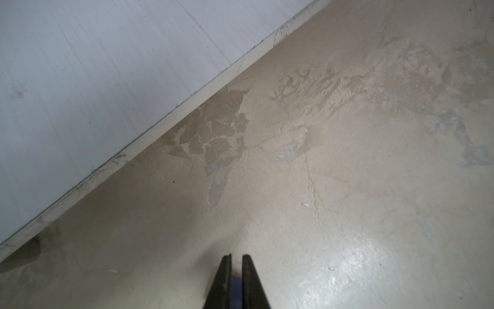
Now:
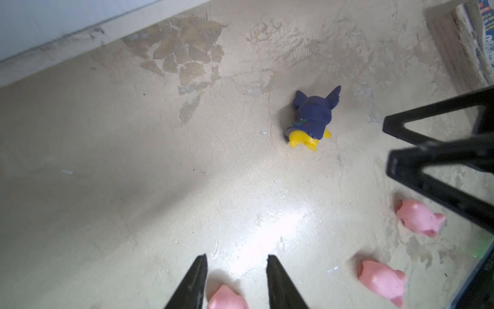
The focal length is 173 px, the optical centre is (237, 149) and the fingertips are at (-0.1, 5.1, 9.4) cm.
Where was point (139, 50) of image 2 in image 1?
[167, 138]
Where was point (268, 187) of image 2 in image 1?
[322, 277]
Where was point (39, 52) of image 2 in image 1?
[76, 190]
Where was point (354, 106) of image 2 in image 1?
[434, 148]
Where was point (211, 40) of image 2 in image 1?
[233, 110]
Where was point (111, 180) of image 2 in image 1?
[149, 277]
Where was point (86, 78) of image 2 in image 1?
[126, 175]
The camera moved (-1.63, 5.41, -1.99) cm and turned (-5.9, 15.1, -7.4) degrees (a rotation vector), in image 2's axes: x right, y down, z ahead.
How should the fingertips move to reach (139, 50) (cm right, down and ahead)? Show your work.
In image 1: (167, 138)
Lens distortion: small, but non-square pixels can throw off triangulation
Estimated depth ≈ 17.7 cm
Right of the camera ≈ -10.0 cm
Down from the camera ≈ -9.5 cm
From the fingertips = (right, down, depth) − fingertips = (-10.0, -9.5, 17.7) − (-0.1, 5.1, 9.4) = (-9.9, -14.6, 8.3) cm
If I closed now, would that point be between the fingertips? no
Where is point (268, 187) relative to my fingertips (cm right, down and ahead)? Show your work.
In image 1: (322, 277)
Lens distortion: small
Without the rotation = (322, 277) rotated by (5.9, -15.1, 7.4) degrees = (254, 249)
Parallax in y = 249 − 187 = 62 px
Pixels from centre = 249 − 149 = 100 px
Depth = (focal length × move down − pixels from centre × move ahead) / parallax = (173 × 5.41 − 100 × (-1.99)) / 62 = (935.93 − (-199)) / 62 = 1134.93 / 62 = 18.3 cm
Right of the camera ≈ 3.4 cm
Down from the camera ≈ 3.8 cm
From the fingertips = (right, down, depth) − fingertips = (3.4, 3.8, 18.3) − (-0.1, 5.1, 9.4) = (3.5, -1.3, 8.9) cm
If I closed now, would that point be between the fingertips? no
